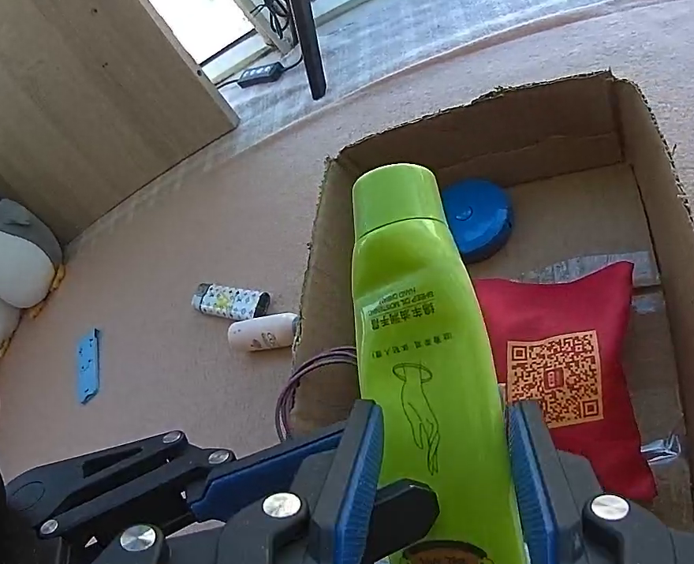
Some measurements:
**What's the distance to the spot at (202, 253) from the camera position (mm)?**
Seen from the camera, the spot at (202, 253) lies at a depth of 426 mm.

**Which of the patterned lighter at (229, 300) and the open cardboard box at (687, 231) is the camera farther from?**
From the camera's viewpoint, the farther of the patterned lighter at (229, 300) and the open cardboard box at (687, 231) is the patterned lighter.

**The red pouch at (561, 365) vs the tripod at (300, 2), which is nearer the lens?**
Depth-wise, of the red pouch at (561, 365) and the tripod at (300, 2), the nearer is the red pouch.

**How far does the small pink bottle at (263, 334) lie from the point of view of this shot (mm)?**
In camera coordinates, the small pink bottle at (263, 334) has a depth of 310 mm.

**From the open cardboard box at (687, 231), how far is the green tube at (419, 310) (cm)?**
A straight line from the open cardboard box at (687, 231) to the green tube at (419, 310) would be 11.0 cm long.

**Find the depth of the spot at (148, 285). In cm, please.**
The distance from the camera to the spot at (148, 285) is 46.1 cm.

